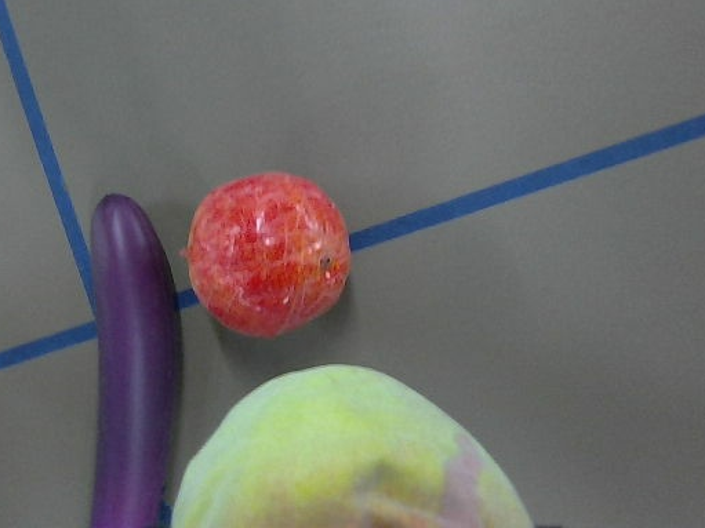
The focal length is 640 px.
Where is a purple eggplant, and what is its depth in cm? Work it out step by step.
Location: (137, 315)
Edge pixels: (100, 361), (180, 361)
Size in the image = 180 - 100 = 80 px
Actual size ~ 4.2 cm
Distance = focal length * actual size / size in the image = 640 * 4.2 / 80 = 33.6 cm
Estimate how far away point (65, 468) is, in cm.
37.9
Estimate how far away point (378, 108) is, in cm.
33.9
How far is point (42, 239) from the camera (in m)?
0.379
